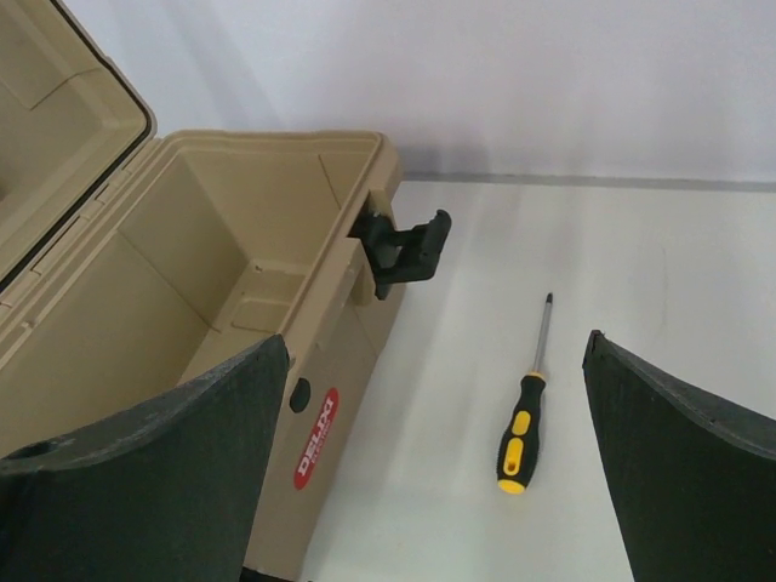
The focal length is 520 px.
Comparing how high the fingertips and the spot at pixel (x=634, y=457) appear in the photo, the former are higher.
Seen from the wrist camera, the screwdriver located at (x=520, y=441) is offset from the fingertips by 6 cm to the right.
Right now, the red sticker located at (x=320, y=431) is 27 cm from the gripper tips.
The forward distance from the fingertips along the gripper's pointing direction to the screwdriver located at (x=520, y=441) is 8 cm.
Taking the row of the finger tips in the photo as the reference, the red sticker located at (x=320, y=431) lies below it.
